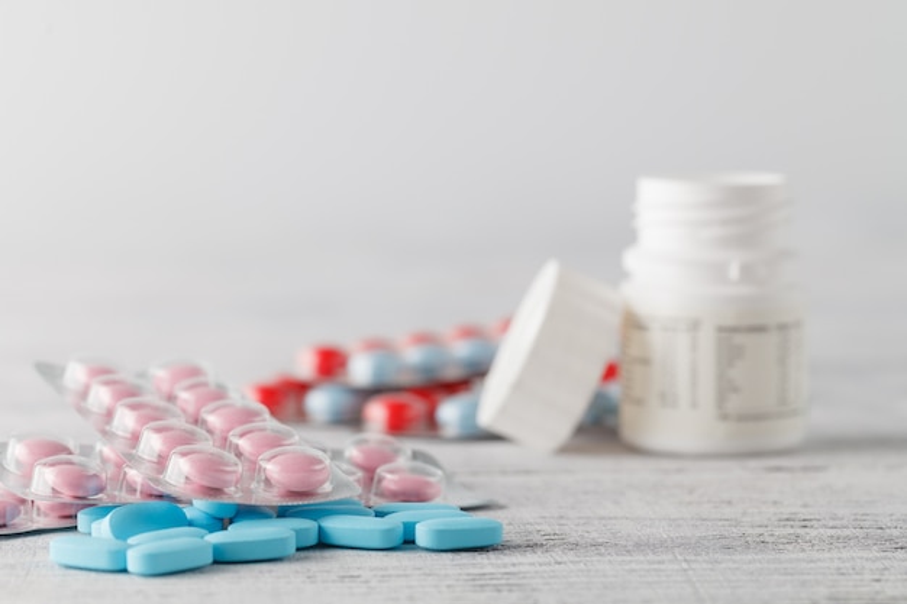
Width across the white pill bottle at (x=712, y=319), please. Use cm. 4.2 cm
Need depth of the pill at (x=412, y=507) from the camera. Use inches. 18.6 in
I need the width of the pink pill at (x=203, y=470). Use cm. 0.9 cm
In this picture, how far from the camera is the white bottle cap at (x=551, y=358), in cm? 54.6 cm
